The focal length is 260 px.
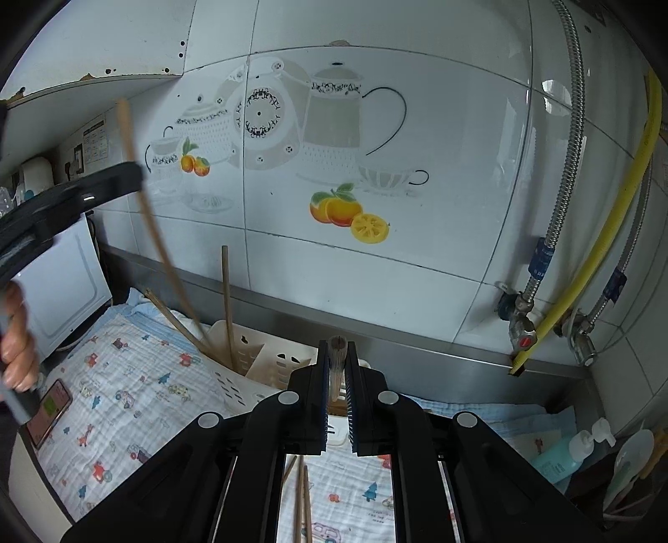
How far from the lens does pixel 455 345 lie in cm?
34.6

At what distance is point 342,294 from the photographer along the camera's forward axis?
14.27 inches

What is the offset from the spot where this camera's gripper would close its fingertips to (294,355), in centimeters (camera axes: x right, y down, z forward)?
(-4.9, 5.0, 17.2)

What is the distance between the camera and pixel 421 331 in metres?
0.356

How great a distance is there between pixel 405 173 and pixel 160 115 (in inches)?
15.55

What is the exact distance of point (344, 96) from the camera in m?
0.223

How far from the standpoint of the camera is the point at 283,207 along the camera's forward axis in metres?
0.317

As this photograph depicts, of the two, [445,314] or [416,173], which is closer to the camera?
[416,173]

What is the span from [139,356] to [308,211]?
0.424 m

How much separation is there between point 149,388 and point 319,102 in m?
0.497

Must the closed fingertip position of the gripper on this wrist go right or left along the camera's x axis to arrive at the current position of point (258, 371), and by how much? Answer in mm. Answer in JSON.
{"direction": "left", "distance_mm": 91}

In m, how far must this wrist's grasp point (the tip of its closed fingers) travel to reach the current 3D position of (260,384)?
0.151

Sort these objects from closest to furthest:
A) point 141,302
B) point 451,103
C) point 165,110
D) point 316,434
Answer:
point 316,434
point 451,103
point 165,110
point 141,302

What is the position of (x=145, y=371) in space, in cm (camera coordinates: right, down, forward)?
(-34.6, 16.0, 36.0)

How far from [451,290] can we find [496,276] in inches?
2.47

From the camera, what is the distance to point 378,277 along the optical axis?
0.331 meters

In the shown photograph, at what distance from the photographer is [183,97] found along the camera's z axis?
258 mm

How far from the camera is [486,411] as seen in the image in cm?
35.2

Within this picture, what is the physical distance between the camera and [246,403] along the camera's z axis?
0.293 metres

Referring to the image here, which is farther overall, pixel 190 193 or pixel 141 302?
pixel 141 302

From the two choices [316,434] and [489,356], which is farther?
[489,356]

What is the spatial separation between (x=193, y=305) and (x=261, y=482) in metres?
0.479

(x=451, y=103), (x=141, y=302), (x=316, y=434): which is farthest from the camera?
(x=141, y=302)

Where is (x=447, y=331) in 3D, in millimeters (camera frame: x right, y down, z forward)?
(165, 68, 342)

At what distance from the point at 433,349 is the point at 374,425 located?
1.003 ft

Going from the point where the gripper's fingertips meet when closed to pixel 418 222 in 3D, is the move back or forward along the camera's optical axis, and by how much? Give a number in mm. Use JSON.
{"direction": "forward", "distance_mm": 148}

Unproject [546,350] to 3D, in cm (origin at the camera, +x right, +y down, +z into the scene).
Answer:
(34.3, 10.7, 29.8)
